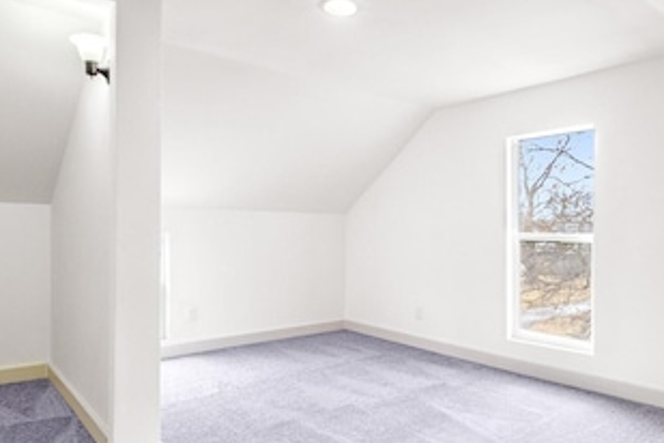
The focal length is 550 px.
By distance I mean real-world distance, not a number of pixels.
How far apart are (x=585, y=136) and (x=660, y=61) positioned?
0.67 m

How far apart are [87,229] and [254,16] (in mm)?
1391

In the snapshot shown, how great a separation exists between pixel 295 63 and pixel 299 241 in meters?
2.12

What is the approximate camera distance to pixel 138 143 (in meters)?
2.48

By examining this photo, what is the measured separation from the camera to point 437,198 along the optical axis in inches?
179

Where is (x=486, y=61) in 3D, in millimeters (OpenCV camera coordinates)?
(960, -974, 3285)

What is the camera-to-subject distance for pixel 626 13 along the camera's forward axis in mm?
2498

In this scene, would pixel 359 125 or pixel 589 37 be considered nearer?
pixel 589 37

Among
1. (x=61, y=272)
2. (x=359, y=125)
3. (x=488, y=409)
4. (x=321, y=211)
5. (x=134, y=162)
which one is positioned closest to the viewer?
(x=134, y=162)

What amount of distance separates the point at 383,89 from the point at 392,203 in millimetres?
1260

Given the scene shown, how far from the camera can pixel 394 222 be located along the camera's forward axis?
4.98m

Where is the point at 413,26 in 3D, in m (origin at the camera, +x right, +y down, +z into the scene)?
(0.44, -1.00, 2.84)

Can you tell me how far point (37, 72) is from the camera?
10.7 feet

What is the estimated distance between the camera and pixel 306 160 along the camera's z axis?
4652 mm

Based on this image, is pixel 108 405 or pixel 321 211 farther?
pixel 321 211

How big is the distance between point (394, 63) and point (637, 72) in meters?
1.48

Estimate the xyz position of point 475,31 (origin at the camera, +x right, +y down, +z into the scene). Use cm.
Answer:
(77, -99, 283)

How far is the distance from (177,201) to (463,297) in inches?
94.8

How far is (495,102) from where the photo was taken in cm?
404

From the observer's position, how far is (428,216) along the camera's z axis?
182 inches

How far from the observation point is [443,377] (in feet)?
12.4

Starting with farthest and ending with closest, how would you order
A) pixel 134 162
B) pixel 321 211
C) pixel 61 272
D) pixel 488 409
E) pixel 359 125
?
pixel 321 211
pixel 359 125
pixel 61 272
pixel 488 409
pixel 134 162

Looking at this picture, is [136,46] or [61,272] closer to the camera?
[136,46]
